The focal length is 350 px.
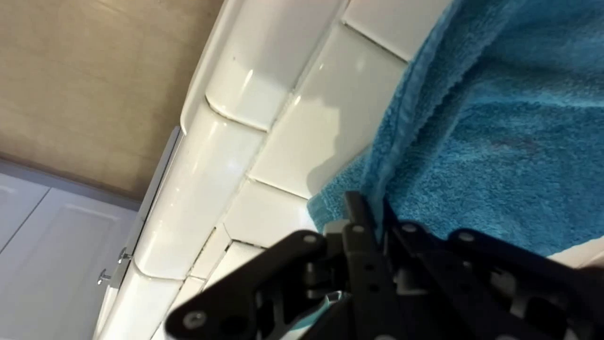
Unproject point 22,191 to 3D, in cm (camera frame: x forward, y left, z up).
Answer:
(116.2, 94.7, -6.1)

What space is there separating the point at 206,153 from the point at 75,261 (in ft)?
3.583

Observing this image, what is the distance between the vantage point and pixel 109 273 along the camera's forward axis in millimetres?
684

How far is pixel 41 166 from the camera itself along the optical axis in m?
1.287

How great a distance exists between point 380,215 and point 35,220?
1306 millimetres

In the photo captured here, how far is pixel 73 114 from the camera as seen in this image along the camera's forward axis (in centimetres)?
118.1

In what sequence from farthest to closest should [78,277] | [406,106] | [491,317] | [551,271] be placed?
[78,277], [406,106], [551,271], [491,317]

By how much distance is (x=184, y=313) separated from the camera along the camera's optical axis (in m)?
0.086

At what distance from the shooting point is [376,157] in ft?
0.529

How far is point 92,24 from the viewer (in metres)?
1.012

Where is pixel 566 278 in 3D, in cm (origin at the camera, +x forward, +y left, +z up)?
(9.8, -7.4, -3.0)

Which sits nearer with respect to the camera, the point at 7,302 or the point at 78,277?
the point at 7,302

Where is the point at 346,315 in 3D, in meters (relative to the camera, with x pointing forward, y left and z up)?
(0.088, -0.010, -0.036)

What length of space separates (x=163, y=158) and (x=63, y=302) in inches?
18.53

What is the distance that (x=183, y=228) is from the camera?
0.248m

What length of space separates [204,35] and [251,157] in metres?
0.978

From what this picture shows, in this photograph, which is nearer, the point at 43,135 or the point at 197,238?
the point at 197,238

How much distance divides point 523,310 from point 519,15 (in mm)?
140

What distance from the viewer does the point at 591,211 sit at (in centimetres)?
27.1

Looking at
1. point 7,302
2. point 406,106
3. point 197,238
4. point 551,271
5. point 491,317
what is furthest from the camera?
point 7,302

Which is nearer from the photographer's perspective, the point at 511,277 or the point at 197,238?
the point at 511,277

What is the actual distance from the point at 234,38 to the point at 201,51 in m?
1.004

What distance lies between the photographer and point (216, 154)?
0.212m
